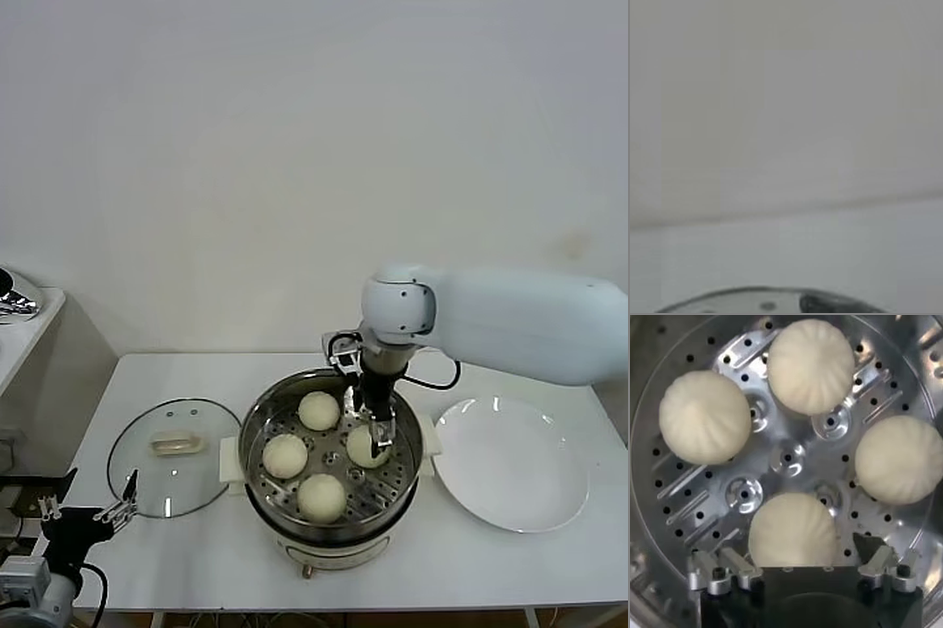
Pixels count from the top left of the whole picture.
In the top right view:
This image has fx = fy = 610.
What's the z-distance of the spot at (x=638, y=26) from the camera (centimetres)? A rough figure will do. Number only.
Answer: 61
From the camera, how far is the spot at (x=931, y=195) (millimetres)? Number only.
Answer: 725
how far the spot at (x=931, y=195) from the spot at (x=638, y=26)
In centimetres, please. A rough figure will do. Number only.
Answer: 38
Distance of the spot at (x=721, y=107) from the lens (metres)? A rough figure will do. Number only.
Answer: 0.66
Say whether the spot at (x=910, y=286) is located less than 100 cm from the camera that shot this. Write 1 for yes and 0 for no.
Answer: 1
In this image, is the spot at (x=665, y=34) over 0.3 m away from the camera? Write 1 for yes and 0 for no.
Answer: 1
